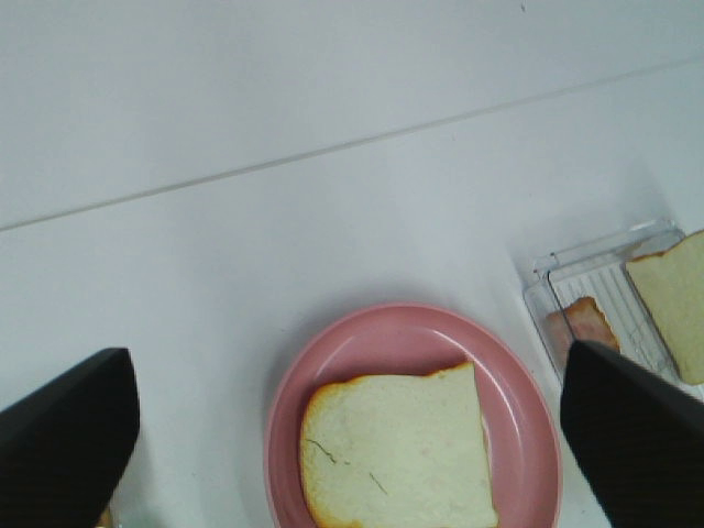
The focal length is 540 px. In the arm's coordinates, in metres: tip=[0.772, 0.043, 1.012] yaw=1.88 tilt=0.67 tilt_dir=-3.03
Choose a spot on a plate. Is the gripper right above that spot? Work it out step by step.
Plate: pixel (419, 340)
Going straight down, the gripper lands at: (281, 396)
Offset right in the image ≈ 0.105 m
Offset up in the image ≈ 0.042 m
Image right, in the arm's axes = (cos(yaw), sin(yaw)) = (cos(1.88), sin(1.88)) = (-0.304, 0.953)
Image up, in the arm's axes = (-sin(yaw), cos(yaw)) = (-0.953, -0.304)
Move = offset right × image right + offset up × image up = 0.105 × (-0.304, 0.953) + 0.042 × (-0.953, -0.304) = (-0.072, 0.087) m
New position = tip + move = (0.772, 0.043) + (-0.072, 0.087) = (0.700, 0.130) m
Length of the move = √((-0.072)² + 0.087²) = 0.113 m
Lined up (within 0.02 m)? 0.113 ≥ 0.02, so no
